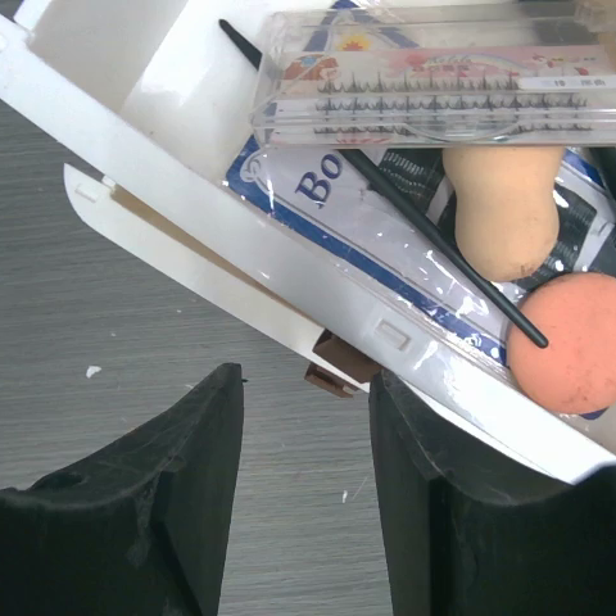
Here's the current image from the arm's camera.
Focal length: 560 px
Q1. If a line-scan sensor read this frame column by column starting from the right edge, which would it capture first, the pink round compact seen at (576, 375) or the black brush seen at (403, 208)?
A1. the pink round compact

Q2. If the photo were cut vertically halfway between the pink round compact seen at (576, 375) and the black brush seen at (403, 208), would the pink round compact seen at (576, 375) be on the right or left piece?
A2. right

